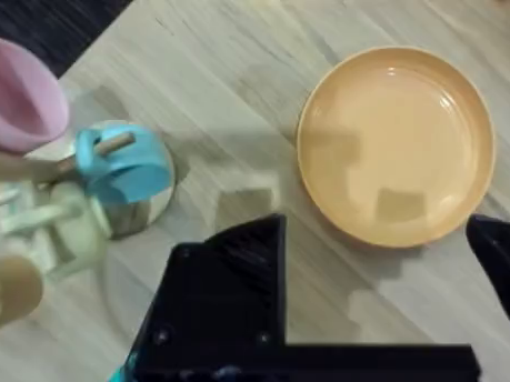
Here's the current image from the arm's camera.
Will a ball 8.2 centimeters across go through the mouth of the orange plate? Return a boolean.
True

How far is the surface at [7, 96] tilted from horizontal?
74 deg

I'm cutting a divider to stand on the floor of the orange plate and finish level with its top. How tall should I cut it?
1.8 centimeters

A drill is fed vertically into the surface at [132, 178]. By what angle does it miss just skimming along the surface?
42 deg

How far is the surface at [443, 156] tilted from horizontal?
1 deg

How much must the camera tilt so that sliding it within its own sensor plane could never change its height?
3 deg

